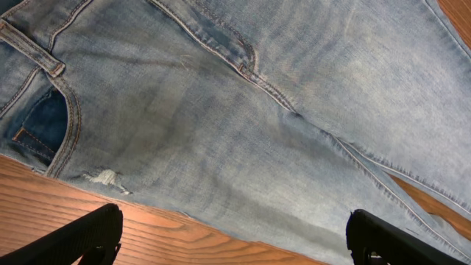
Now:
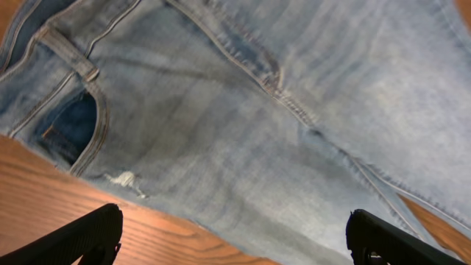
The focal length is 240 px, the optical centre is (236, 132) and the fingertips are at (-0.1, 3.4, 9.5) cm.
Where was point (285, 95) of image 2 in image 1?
[262, 79]
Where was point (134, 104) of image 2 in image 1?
[106, 98]
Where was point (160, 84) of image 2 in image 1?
[131, 75]
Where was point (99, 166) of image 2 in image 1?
[77, 166]
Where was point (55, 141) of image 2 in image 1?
[28, 143]
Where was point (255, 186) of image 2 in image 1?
[240, 172]
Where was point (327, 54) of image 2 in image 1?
[300, 34]
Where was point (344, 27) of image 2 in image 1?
[316, 6]
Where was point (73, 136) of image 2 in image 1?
[46, 136]
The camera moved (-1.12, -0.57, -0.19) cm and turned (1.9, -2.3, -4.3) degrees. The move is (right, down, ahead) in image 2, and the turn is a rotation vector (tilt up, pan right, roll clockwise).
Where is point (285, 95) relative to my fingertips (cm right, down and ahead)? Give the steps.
Match in image 1: (262, 79)
Lens distortion: small
Without the rotation = (262, 79) rotated by (-1.9, 2.3, 4.3) degrees = (275, 89)
Shift in x = 275 − 285 = -10 px
Pixels from centre = 275 − 236 = 39 px
Depth = (focal length × move right − pixels from centre × move ahead) / shift = (240 × (-1.12) − 39 × (-0.19)) / (-10) = (-268.8 − (-7.41)) / (-10) = -261.39 / (-10) = 26.1 cm
Right of the camera = (x − centre x) × depth / focal length = (285 − 236) × 26.1 / 240 = 5.3 cm
Down from the camera = (y − centre y) × depth / focal length = (95 − 132) × 26.1 / 240 = -4.0 cm
Offset = (right, down, depth) − fingertips = (5.3, -4.0, 26.1) − (-0.1, 3.4, 9.5) = (5.4, -7.4, 16.6) cm
Would the fingertips close on that exact spot? no
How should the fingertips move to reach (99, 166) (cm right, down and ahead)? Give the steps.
Match in image 1: (77, 166)
Lens distortion: small, but the point shifts too little to triangulate reliably
Depth by eye ≈ 23.7 cm
Right of the camera = (x − centre x) × depth / focal length = (99 − 236) × 23.7 / 240 = -13.5 cm
Down from the camera = (y − centre y) × depth / focal length = (166 − 132) × 23.7 / 240 = 3.4 cm
Offset = (right, down, depth) − fingertips = (-13.5, 3.4, 23.7) − (-0.1, 3.4, 9.5) = (-13.4, 0.0, 14.2) cm
Would the fingertips close on that exact spot? no
